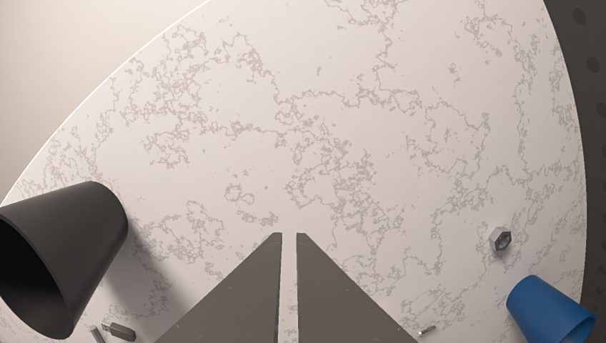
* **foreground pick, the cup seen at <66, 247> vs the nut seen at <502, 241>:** The cup
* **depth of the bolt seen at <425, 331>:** 241 millimetres
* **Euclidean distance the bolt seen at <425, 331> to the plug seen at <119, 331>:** 307 millimetres
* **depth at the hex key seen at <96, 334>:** 232 millimetres
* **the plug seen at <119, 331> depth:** 227 millimetres
